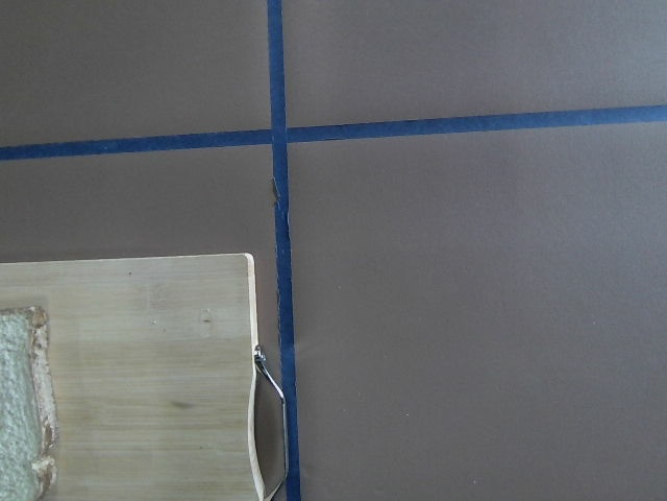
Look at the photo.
Question: Give the depth of point (142,152) relative to the camera. Reply in plain English.
Answer: I'd estimate 33.9 cm.

Question: If I'm looking through this camera, how far away is point (121,394)? Reply in plain English.
Answer: About 32.4 cm.

Question: how far away is point (310,70) from the camera in this shot
Reply in plain English.
Answer: 33.0 cm.

Question: More than 10 cm between the camera and point (214,486)? True or false?
Answer: True

Question: Could you estimate how far point (361,101) is from the camera? Reply in plain English.
Answer: 32.8 cm from the camera.

Question: What's the distance from my viewpoint to point (474,117)? Reply in plain English.
Answer: It's 32.2 cm away.

Question: is the camera less than 40 cm away from point (32,340)
True or false?
Answer: True

Question: Let me check the distance from point (214,486) to point (32,340). Reply in plain English.
Answer: Best guess: 15.8 cm.

